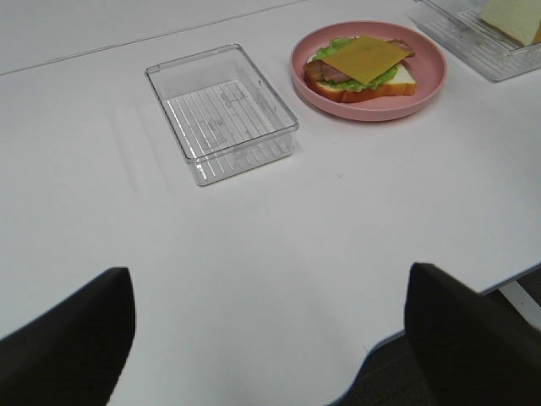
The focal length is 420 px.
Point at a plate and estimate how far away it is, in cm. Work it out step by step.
Position in the image: (427, 67)
Opposite edges: (291, 71), (445, 71)
Size in the image = 445 - 291 = 154 px
Actual size: about 20.4 cm
Distance from the camera = focal length * actual size / size in the image = 420 * 20.4 / 154 = 55.6 cm
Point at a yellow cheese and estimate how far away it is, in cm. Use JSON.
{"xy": [367, 57], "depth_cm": 56.6}
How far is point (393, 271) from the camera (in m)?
0.40
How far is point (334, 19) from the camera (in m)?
0.71
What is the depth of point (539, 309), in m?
1.06
